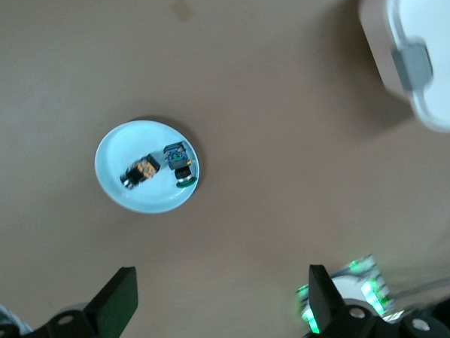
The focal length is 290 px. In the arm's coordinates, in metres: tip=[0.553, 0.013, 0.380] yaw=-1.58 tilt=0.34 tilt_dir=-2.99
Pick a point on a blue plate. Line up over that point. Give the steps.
Blue plate: at (136, 138)
Going straight down, the gripper lands at: (224, 106)
Gap right in the picture: about -0.161 m
Gap up in the picture: about -0.052 m
Picture right, in the arm's axes = (cos(yaw), sin(yaw)) = (cos(-1.58), sin(-1.58)) = (-0.009, -1.000)
Picture up, in the arm's axes = (-sin(yaw), cos(yaw)) = (1.000, -0.009)
Move = gap right * picture right + gap up * picture up = -0.161 * (-0.009, -1.000) + (-0.052) * (1.000, -0.009) = (-0.051, 0.161) m
New position = tip + move = (0.553, 0.013) + (-0.051, 0.161) = (0.502, 0.174) m
Length of the move = sqrt((-0.051)^2 + 0.161^2) = 0.169 m
Lined up already (within 0.02 m)? 0.169 >= 0.02, so no
